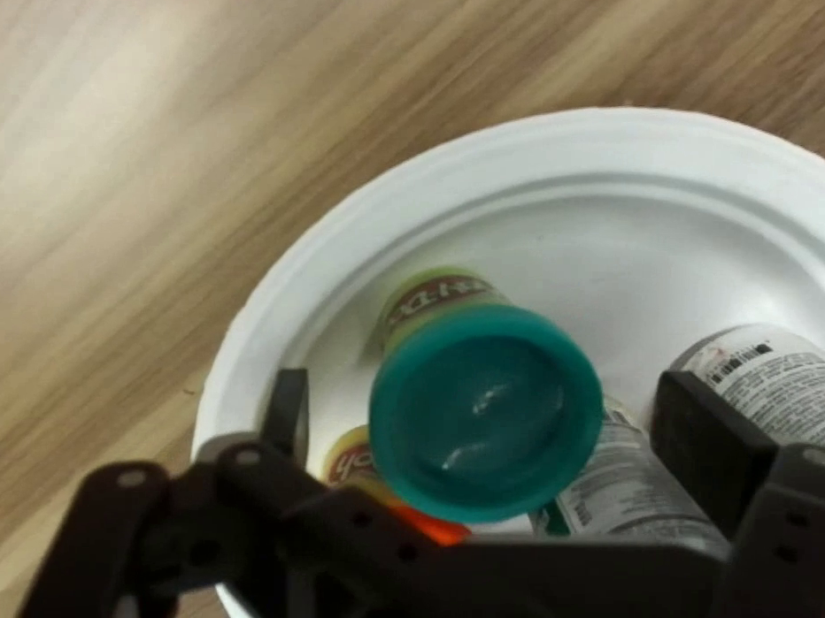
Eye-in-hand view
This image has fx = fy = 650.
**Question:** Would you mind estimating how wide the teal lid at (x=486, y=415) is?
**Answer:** About 5.1 centimetres

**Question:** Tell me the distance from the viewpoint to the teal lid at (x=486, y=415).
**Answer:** About 14.4 centimetres

